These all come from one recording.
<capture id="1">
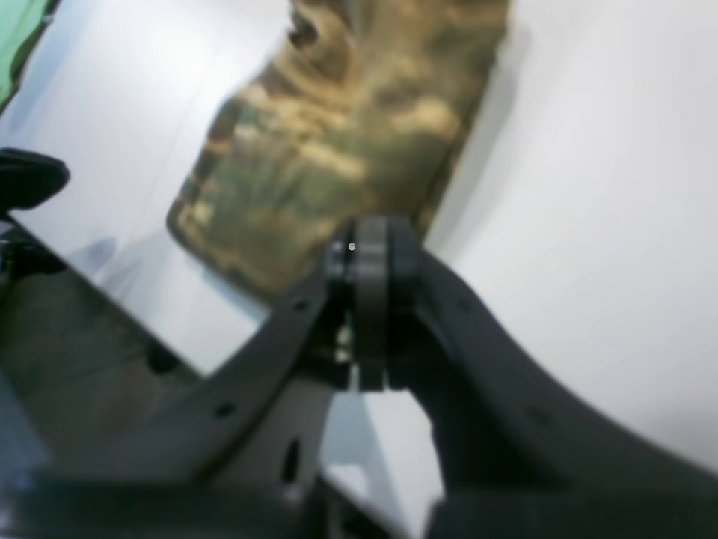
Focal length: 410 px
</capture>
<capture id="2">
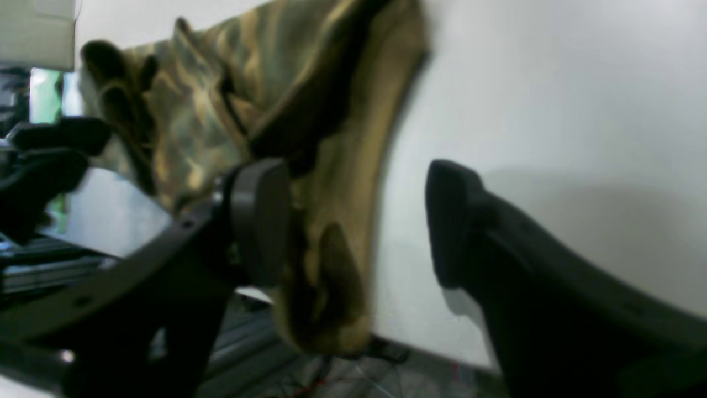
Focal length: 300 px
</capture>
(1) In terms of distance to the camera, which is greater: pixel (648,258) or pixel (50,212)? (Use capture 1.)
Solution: pixel (50,212)
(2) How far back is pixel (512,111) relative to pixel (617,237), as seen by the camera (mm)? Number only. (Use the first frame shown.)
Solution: 39
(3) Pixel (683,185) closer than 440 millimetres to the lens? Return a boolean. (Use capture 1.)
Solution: true
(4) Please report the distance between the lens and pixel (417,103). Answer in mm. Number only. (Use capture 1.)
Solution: 221
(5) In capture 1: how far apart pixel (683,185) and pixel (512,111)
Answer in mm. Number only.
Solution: 93
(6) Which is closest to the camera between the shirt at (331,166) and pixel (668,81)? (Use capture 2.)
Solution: pixel (668,81)
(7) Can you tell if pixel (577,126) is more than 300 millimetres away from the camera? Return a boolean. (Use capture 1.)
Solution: false
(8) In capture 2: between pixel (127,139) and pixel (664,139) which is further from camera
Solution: pixel (127,139)
